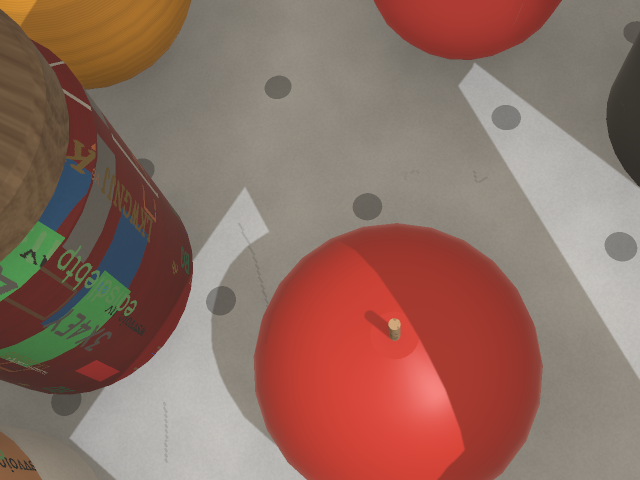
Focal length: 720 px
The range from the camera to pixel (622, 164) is 240 mm.
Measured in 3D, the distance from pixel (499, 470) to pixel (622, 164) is 121 mm.
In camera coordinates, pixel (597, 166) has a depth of 242 mm.
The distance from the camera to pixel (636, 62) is 216 mm.
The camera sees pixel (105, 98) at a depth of 271 mm.
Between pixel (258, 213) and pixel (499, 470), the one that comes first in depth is pixel (499, 470).
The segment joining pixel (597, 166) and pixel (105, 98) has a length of 179 mm.
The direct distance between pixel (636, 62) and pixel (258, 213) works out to 129 mm.
